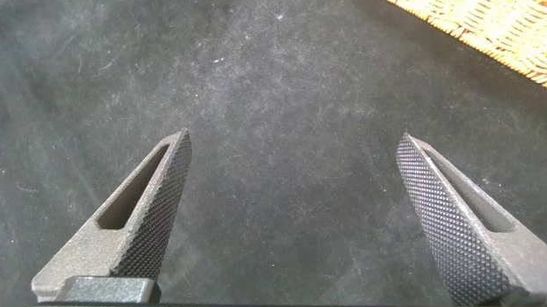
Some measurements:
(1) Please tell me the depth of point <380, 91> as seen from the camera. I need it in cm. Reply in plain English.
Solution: It's about 24 centimeters away.
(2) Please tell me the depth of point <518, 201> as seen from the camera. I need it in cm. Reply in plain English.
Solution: It's about 19 centimeters away.
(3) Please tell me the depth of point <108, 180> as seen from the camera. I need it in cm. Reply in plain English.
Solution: It's about 26 centimeters away.
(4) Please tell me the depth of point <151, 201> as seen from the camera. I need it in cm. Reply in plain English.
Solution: It's about 9 centimeters away.
